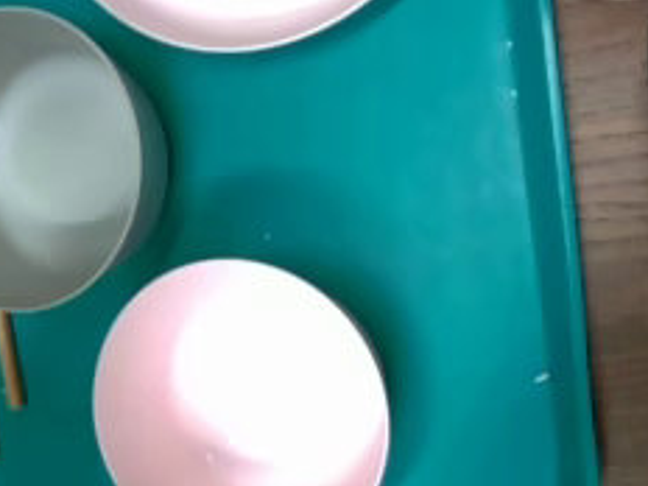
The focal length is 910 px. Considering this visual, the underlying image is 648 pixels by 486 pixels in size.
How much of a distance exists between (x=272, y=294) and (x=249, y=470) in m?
0.082

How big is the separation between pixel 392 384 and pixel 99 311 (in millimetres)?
137

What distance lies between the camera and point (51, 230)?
406 mm

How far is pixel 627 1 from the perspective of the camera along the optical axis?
33.3 centimetres

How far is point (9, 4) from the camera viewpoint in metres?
0.409

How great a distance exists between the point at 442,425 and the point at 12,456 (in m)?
0.208

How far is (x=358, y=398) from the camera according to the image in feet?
1.196

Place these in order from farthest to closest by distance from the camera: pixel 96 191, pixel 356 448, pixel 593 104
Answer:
pixel 96 191 → pixel 356 448 → pixel 593 104

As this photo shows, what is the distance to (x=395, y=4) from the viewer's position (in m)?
0.357

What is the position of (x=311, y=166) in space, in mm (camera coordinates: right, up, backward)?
(-5, 30, -370)

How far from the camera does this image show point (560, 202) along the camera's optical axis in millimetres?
333

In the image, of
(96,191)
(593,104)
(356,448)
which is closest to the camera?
(593,104)

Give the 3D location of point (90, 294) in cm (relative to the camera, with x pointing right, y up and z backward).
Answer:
(-10.5, -2.3, -40.5)

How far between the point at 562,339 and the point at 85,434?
0.218 meters

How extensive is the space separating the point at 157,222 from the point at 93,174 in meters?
0.036

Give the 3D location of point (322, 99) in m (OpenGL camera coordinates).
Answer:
(-0.001, 0.057, -0.367)

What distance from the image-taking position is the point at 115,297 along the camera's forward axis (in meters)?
0.401

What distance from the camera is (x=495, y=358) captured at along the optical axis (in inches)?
13.83

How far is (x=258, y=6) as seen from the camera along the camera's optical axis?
1.214ft

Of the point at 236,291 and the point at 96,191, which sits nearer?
the point at 236,291

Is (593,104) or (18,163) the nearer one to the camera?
(593,104)

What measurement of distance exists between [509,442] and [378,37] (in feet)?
0.544

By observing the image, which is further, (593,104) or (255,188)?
(255,188)
